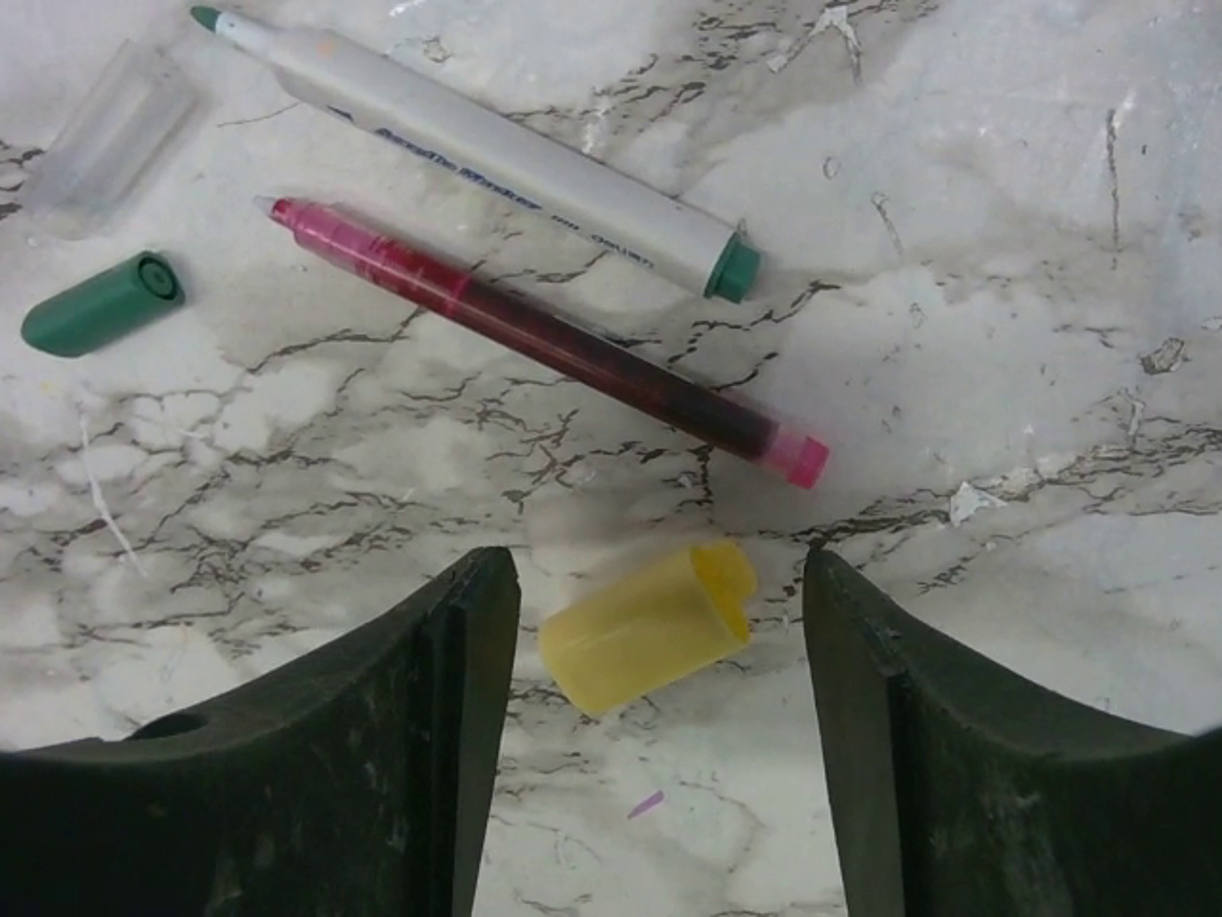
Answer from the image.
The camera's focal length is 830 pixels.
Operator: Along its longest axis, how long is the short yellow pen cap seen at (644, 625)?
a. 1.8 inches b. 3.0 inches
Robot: a
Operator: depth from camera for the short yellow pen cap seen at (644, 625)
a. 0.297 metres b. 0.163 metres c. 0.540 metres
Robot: b
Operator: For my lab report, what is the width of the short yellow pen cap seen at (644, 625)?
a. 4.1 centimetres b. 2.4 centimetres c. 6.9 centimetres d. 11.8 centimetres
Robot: b
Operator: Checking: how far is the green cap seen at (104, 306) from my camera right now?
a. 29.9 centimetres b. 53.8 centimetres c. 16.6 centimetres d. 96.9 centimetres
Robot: c
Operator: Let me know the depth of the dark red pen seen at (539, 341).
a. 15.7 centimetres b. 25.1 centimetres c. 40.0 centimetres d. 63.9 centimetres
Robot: a
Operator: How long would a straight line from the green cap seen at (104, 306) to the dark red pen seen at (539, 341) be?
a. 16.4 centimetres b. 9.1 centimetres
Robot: b
